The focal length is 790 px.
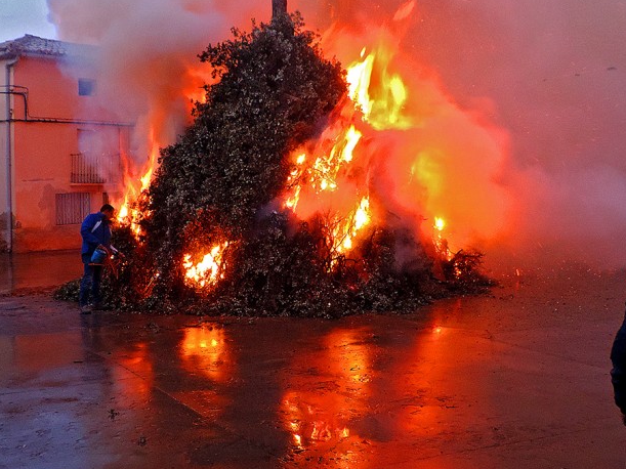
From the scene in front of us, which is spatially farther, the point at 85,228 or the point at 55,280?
the point at 55,280

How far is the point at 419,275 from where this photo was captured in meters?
11.7

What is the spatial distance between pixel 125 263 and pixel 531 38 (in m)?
9.77

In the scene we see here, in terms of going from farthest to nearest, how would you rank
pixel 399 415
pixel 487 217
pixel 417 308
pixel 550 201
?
pixel 550 201
pixel 487 217
pixel 417 308
pixel 399 415

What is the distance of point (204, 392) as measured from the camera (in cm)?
668

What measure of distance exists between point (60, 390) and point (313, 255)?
471 centimetres

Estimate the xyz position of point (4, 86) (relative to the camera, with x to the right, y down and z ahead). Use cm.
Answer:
(-986, -472, 2556)

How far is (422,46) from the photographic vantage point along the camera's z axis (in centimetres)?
1502

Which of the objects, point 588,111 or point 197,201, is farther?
point 588,111

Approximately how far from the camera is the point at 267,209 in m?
10.8

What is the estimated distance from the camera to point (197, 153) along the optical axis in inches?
455

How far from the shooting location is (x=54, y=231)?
26378 mm

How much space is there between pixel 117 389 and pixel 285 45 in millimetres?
6195

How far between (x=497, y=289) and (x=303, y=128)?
13.6 feet

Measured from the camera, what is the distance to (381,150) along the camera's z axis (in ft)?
39.2

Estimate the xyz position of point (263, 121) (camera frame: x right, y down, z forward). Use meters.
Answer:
(-0.69, -1.58, 11.11)

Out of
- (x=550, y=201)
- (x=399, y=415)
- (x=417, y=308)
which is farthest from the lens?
(x=550, y=201)

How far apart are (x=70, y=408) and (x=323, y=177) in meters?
5.81

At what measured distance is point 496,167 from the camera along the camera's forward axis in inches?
558

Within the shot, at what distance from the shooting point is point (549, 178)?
1682 cm

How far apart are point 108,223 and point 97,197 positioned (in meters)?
17.1

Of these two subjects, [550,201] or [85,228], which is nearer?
[85,228]

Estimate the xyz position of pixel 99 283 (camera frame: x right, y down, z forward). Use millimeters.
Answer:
(-3089, 708, 11454)
